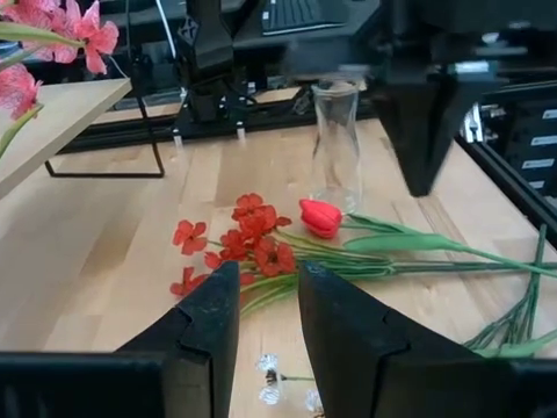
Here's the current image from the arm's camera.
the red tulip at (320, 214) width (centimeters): 4.0
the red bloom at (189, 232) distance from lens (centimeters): 38.7
